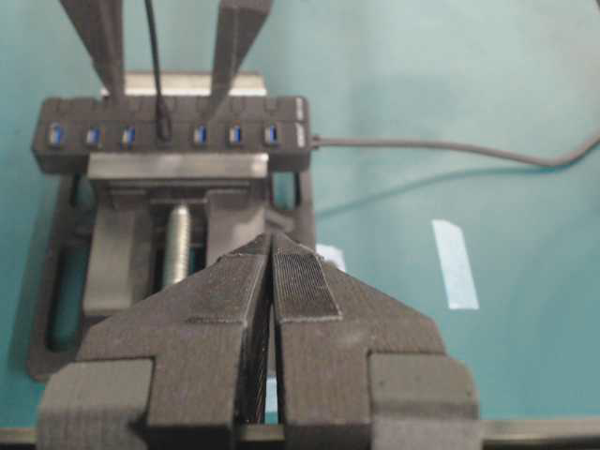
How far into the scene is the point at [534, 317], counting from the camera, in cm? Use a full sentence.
From where the picture was taken, the point at [534, 317] is about 34.9 cm away.
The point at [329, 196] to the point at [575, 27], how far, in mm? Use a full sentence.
Measured in 3D, the distance from the point at [329, 196] to the point at [575, 27] is 272 mm.
